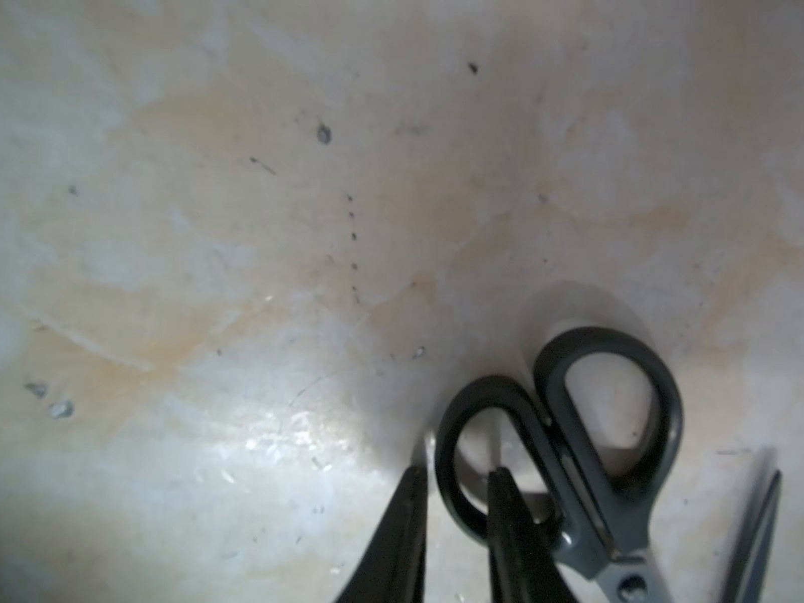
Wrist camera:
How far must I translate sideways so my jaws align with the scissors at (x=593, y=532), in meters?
0.043 right
